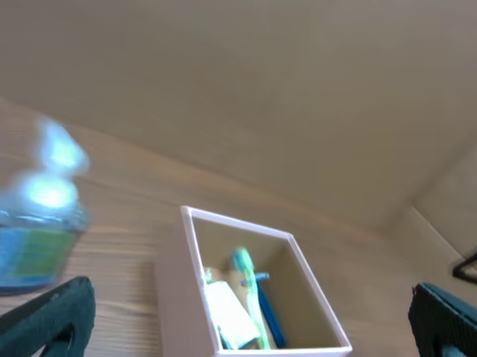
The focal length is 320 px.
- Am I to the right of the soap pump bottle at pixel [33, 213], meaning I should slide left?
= yes
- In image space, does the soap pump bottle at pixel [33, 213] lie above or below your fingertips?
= above
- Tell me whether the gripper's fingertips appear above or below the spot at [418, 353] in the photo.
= above
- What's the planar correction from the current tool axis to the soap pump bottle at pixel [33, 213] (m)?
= 0.186 left and 0.072 down
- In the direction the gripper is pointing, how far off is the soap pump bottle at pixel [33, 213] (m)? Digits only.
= 0.158
